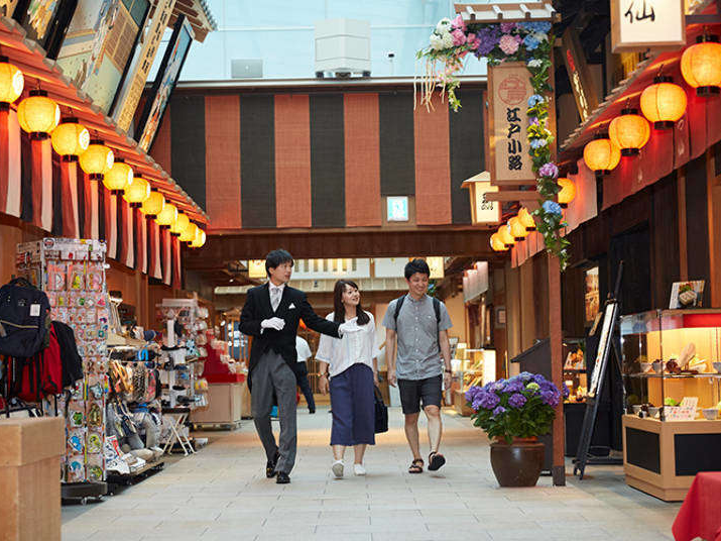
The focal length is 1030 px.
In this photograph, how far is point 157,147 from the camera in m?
15.7

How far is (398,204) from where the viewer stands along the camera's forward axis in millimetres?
15487

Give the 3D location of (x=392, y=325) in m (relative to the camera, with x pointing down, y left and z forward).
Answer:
(0.50, -0.29, 9.33)

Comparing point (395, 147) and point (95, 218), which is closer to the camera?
point (95, 218)

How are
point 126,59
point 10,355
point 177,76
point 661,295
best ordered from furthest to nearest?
point 177,76 > point 126,59 > point 661,295 > point 10,355

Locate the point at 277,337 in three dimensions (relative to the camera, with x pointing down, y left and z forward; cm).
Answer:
(56, 69, 861)

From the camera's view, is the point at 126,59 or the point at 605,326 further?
the point at 126,59

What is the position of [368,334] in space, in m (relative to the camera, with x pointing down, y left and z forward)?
(0.56, -0.07, 9.13)

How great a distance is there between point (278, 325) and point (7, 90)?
9.11 feet

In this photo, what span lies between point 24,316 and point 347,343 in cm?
297

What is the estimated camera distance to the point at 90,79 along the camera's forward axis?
1164 centimetres

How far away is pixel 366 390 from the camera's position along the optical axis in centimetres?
902

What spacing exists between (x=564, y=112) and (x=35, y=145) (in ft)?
25.9

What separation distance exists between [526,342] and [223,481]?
941 centimetres

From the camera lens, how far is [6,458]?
13.6 ft

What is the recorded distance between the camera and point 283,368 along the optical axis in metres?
8.59

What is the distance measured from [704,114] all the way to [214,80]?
9.44 meters

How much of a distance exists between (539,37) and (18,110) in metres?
4.30

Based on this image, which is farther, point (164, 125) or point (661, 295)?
point (164, 125)

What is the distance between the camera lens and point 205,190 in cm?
1558

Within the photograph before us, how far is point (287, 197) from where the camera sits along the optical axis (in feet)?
50.9

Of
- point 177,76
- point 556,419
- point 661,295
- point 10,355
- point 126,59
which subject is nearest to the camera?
point 10,355

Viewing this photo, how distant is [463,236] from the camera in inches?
660
